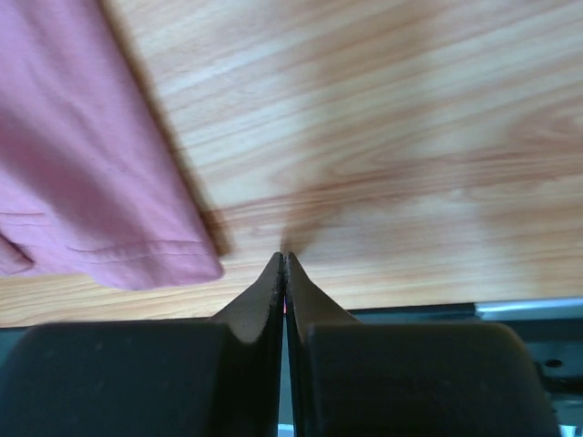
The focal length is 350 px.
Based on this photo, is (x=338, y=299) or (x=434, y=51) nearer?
(x=434, y=51)

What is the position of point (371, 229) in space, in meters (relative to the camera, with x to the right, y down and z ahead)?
(0.031, 0.005, 0.132)

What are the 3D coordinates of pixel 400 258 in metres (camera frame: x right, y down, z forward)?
(0.044, 0.016, 0.138)

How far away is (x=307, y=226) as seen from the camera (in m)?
0.138

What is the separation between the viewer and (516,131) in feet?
0.325

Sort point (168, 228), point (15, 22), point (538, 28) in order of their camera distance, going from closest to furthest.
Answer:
1. point (538, 28)
2. point (15, 22)
3. point (168, 228)

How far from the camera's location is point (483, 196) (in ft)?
0.373

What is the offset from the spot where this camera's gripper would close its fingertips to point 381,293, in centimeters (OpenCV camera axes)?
(4.2, 1.3, 0.4)

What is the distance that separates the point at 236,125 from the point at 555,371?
16.8 cm

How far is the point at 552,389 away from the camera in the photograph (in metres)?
0.157

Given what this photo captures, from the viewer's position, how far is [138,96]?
0.384 feet

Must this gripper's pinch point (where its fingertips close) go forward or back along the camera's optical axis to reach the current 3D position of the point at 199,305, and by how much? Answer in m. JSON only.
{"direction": "forward", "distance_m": 0.041}

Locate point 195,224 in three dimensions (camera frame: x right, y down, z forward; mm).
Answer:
(-38, 3, 146)

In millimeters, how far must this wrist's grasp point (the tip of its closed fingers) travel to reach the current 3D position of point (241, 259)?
22

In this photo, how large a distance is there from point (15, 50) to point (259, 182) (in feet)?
0.295

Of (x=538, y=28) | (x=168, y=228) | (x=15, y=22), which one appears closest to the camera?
(x=538, y=28)

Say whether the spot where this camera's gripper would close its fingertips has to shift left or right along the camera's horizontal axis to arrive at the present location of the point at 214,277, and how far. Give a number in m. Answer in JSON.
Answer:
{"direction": "left", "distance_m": 0.033}

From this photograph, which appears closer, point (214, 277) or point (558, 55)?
point (558, 55)

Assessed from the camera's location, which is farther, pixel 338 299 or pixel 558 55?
pixel 338 299

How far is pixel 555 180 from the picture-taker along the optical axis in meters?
0.105

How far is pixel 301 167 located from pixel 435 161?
0.043m

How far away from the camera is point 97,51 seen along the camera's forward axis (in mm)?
108

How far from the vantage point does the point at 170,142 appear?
0.419 ft

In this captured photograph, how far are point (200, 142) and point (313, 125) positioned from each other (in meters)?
0.041

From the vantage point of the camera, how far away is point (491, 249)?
126 millimetres

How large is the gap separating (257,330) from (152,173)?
0.277 feet

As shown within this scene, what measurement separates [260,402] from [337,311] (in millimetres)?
34
